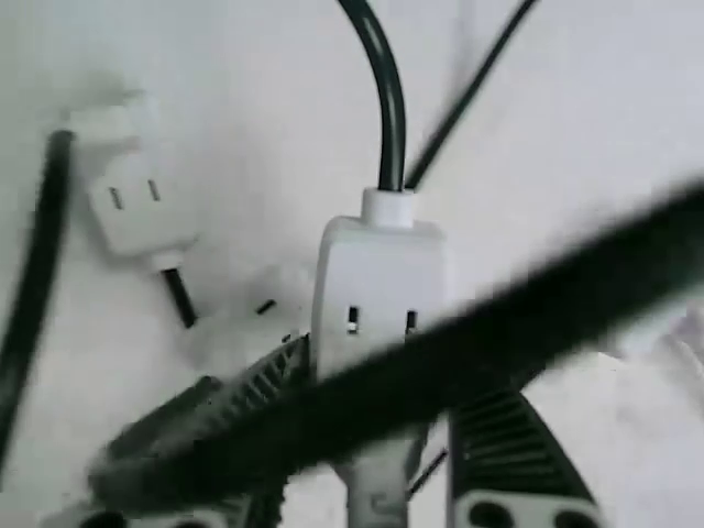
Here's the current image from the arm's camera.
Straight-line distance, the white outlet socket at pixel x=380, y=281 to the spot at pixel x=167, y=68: 5.2 inches.
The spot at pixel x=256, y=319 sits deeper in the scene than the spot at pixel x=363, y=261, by 3.3 inches.
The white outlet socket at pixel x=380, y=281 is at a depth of 4.0 inches.
